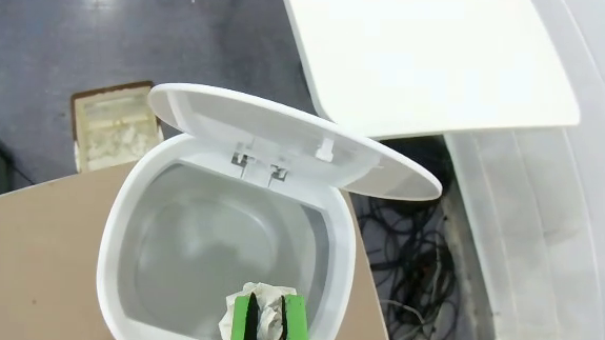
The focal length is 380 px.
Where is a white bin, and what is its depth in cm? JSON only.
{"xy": [235, 203], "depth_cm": 32.2}
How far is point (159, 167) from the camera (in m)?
0.19
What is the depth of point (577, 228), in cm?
96.0
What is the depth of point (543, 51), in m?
0.57
